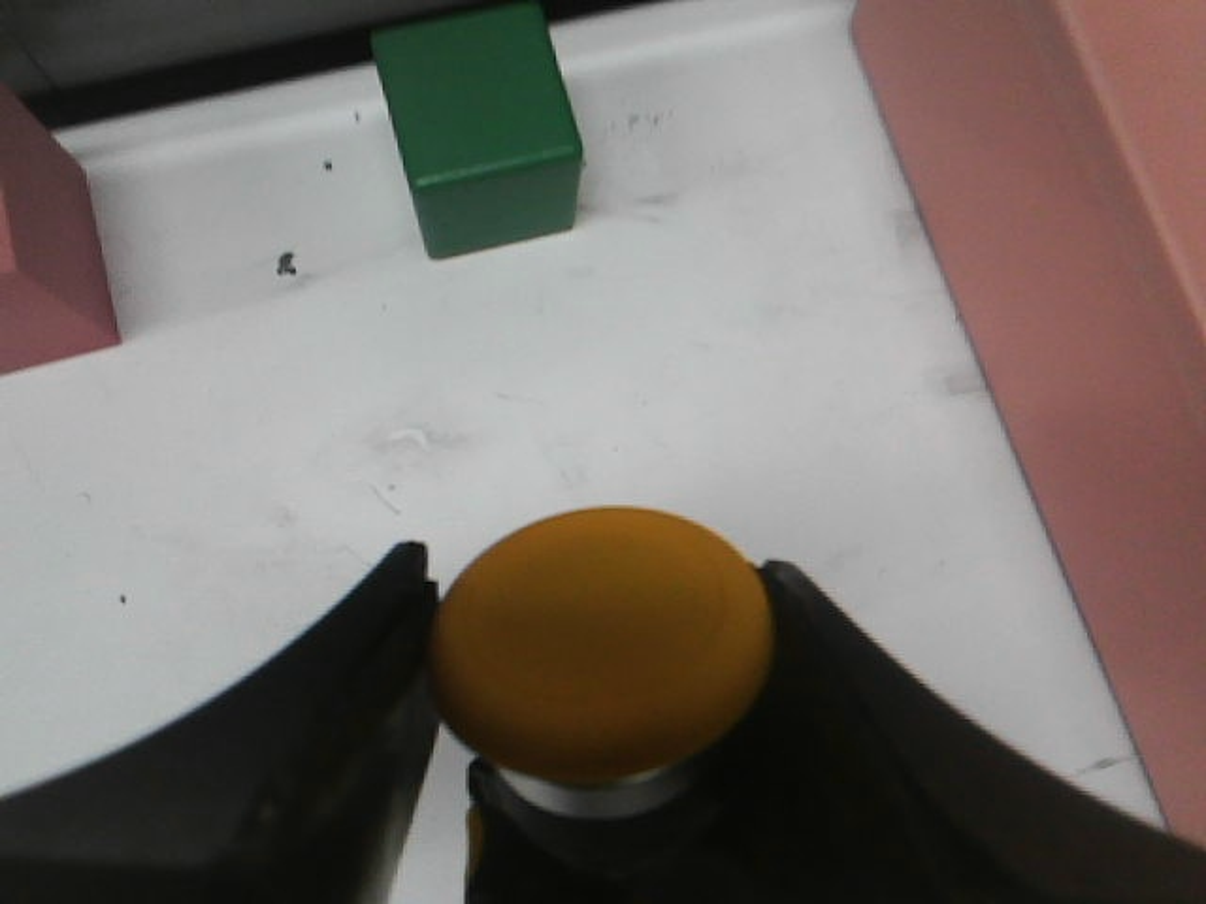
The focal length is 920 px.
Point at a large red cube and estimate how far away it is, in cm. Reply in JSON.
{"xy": [57, 306], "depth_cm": 24.6}
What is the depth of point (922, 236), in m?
0.309
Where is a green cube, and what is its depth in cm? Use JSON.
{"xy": [472, 80], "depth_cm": 25.6}
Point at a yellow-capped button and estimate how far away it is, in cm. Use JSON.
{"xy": [600, 641], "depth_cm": 10.0}
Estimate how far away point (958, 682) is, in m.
0.276
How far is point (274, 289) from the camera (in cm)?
28.9
